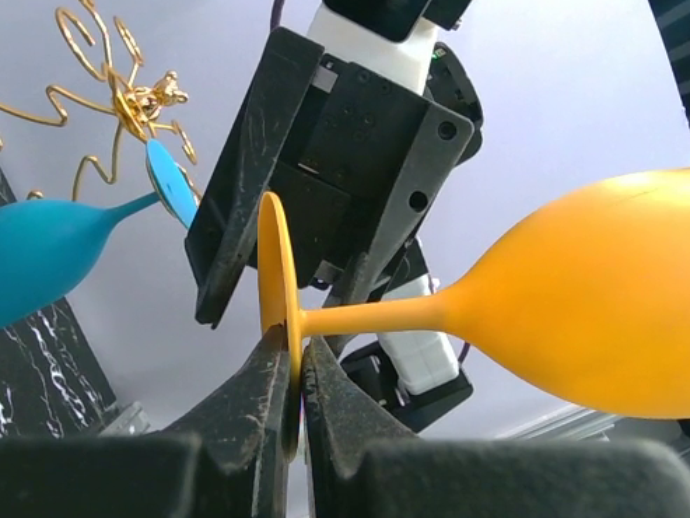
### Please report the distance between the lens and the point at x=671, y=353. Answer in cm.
Roughly 15 cm.

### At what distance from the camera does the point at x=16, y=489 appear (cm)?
Roughly 3 cm.

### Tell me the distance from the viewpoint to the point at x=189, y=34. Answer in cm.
It's 82 cm away.

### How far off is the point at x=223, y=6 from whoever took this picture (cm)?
That's 82 cm.

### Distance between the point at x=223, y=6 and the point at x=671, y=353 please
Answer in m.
I get 0.83 m.

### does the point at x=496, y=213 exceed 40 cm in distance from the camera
yep

